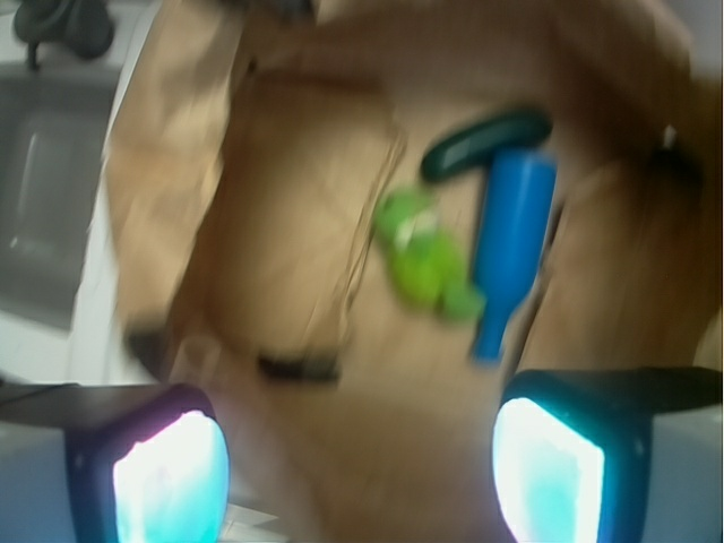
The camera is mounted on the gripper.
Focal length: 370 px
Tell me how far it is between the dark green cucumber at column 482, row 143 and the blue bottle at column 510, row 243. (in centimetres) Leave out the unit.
5.4

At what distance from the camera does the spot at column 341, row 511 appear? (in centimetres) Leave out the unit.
22.2

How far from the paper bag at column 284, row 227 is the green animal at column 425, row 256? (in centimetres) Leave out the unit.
8.3

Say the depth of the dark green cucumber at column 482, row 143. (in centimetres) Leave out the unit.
19.1

